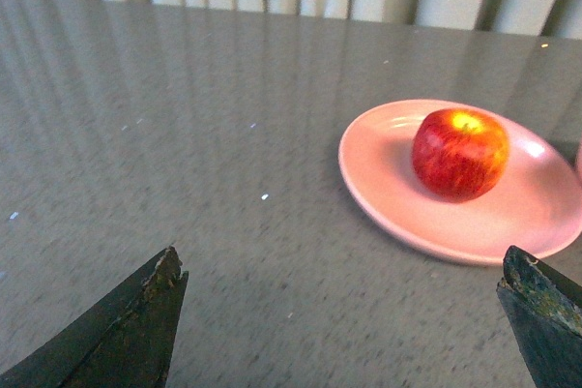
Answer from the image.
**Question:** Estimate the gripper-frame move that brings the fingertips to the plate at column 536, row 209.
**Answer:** 0.183 m right, 0.114 m down, 0.176 m forward

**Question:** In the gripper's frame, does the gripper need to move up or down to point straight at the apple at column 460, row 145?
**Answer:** Down

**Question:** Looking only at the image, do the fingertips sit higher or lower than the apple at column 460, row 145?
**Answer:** Lower

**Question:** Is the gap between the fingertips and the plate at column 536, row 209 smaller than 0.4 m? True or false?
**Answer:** True

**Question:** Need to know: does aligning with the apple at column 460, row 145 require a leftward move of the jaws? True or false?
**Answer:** False

